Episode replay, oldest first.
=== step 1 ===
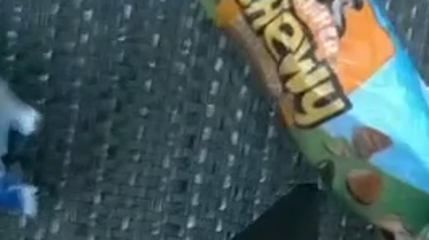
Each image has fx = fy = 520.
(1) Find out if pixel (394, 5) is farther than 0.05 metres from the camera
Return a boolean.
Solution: True
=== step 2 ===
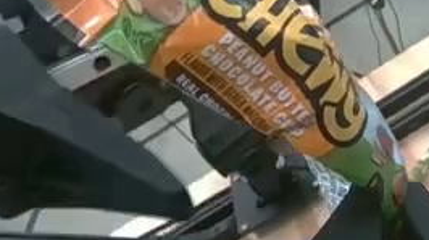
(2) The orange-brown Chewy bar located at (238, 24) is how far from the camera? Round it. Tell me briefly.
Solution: Roughly 0.08 metres from the viewpoint.
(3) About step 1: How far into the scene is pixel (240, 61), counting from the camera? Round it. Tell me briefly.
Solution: Estimated at 0.12 metres.
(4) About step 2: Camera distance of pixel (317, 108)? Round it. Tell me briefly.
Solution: 0.09 metres.
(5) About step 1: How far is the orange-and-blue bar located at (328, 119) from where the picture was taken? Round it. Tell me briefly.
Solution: Roughly 0.10 metres.
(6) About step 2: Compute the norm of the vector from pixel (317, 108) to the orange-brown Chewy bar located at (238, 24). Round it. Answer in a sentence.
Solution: They're about 0.02 metres apart.
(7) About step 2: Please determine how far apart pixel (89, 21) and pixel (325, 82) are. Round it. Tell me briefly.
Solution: Somewhere around 0.04 metres.
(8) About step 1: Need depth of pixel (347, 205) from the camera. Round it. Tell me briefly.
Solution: Depth: 0.11 metres.
